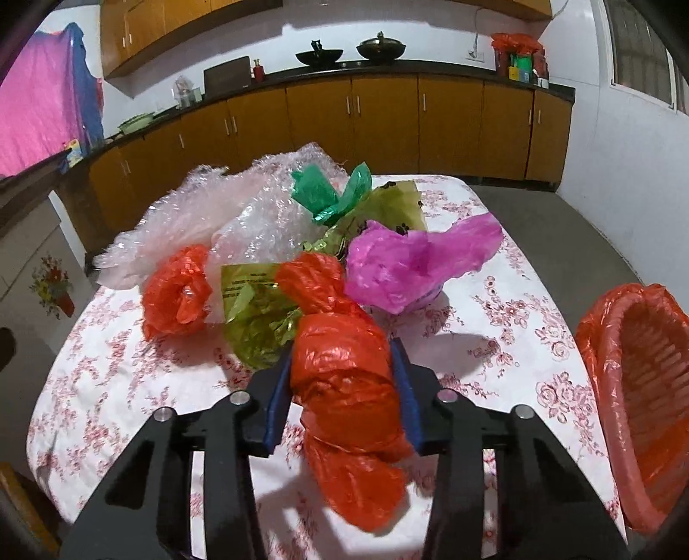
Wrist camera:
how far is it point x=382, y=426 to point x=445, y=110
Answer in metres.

Roughly 1.65 metres in a straight line.

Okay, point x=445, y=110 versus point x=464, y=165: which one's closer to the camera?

Closer: point x=445, y=110

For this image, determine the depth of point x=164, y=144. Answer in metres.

Looks like 1.37 metres.

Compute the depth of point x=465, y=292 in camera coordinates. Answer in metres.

Its depth is about 0.20 metres.

